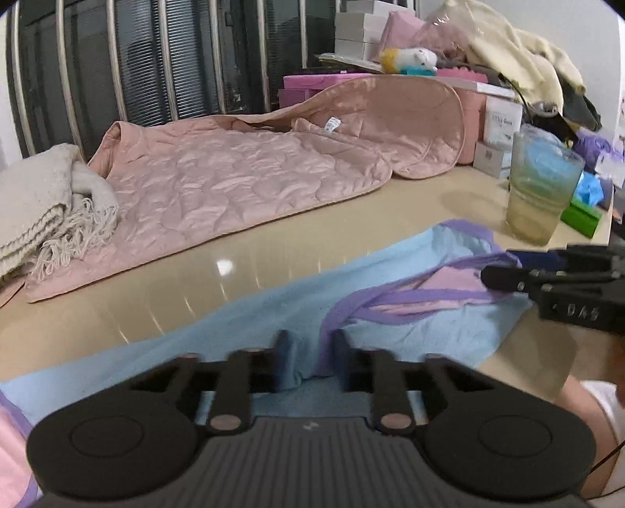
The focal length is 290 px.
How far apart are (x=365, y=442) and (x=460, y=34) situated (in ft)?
2.516

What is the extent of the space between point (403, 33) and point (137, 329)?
0.756 m

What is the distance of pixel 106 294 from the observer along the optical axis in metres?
0.232

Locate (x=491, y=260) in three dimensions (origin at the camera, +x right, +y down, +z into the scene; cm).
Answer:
(14.3, -0.5, 20.2)

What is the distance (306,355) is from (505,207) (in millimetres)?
335

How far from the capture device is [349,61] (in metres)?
0.624

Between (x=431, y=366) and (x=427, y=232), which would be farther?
(x=427, y=232)

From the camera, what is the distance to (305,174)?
1.296 ft

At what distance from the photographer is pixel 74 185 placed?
0.301 m

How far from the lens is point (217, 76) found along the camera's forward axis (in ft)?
2.035

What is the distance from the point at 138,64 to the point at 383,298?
78.6 cm

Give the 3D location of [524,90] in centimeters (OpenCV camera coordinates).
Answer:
(50.0, -41.4, 45.6)

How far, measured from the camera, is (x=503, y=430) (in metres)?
0.048

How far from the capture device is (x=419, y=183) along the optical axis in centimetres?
37.6

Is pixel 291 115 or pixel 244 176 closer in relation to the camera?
pixel 244 176

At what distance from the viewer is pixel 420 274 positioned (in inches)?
8.03

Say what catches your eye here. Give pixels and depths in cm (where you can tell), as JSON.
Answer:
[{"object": "glossy beige table", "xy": [176, 285], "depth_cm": 23.7}, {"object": "light blue mesh garment", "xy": [254, 313]}]

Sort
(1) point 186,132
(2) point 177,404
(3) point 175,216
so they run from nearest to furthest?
(2) point 177,404
(3) point 175,216
(1) point 186,132
